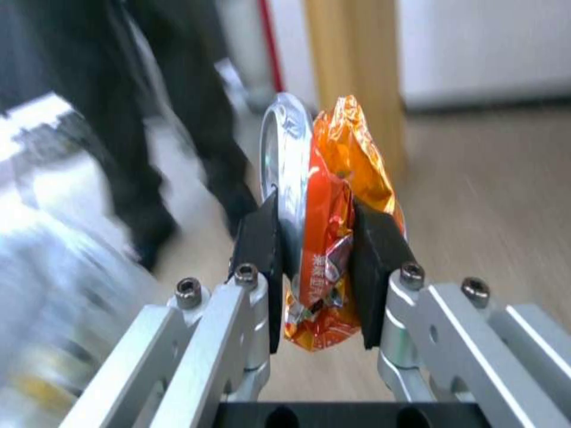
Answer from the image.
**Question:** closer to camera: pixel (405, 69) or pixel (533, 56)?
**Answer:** pixel (533, 56)

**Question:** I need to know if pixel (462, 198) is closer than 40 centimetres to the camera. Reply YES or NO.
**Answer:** NO

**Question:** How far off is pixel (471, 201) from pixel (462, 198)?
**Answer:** about 2.2 centimetres

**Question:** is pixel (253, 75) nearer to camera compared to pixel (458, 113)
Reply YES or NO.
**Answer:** NO

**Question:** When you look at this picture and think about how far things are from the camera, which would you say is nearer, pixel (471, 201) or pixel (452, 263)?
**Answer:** pixel (452, 263)

